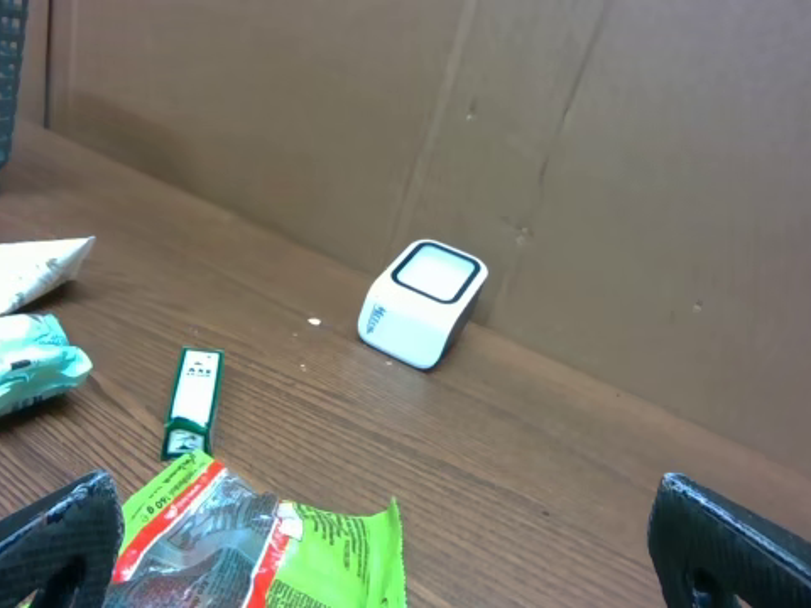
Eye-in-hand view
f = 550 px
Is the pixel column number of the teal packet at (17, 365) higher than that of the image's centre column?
no

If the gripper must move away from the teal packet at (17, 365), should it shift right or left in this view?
right

